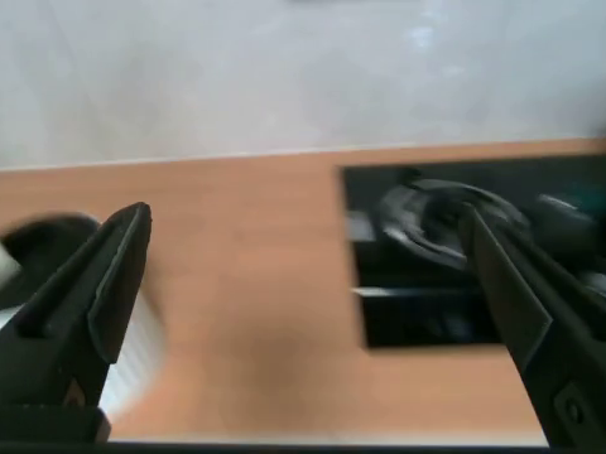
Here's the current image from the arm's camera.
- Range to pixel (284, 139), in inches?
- 34.9 in.
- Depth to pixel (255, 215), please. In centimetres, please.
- 74.6 cm.
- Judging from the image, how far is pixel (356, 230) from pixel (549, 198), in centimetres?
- 34.8 cm.
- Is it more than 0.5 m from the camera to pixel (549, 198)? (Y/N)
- Y.
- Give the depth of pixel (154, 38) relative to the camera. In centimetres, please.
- 74.1 cm.
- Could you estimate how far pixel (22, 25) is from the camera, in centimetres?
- 71.7 cm.
